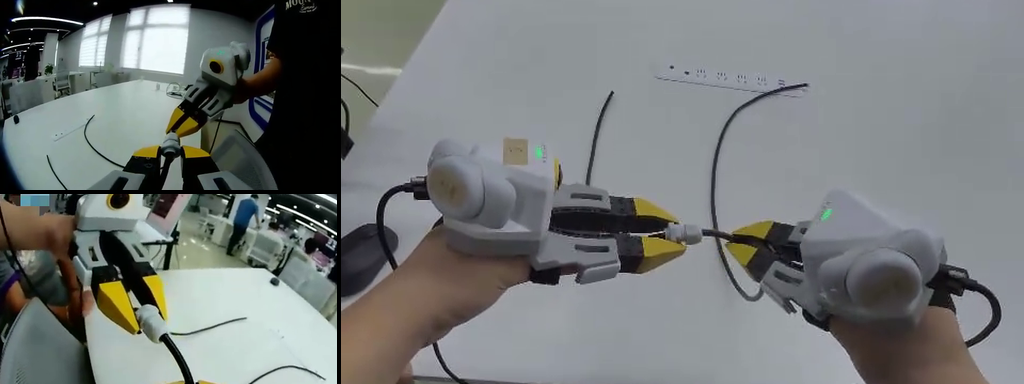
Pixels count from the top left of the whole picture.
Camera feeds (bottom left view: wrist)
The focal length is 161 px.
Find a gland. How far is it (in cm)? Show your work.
Location: (149, 322)
Endpoints: (141, 330), (161, 317)
Span in pixels = √((161 − 141)² + (330 − 317)²) = 24 px
Actual span ≈ 1.9 cm
Distance from the camera = focal length × actual span / span in pixels = 161 × 1.9 / 24 = 12.7 cm
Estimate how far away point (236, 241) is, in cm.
339.6
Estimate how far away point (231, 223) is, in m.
3.68
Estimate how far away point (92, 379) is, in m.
0.29
